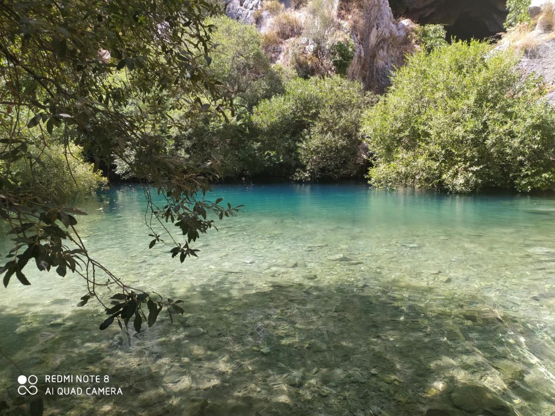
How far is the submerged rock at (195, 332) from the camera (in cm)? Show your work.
Opposite edges: (185, 333), (203, 331)
Physical size ≈ 20.4 cm
Size in the image = √((203 - 185)² + (333 - 331)²) = 18 px
Focal length ≈ 360 px
Distance = focal length · physical size / size in the image = 360 · 20.4 / 18 = 408.0 cm
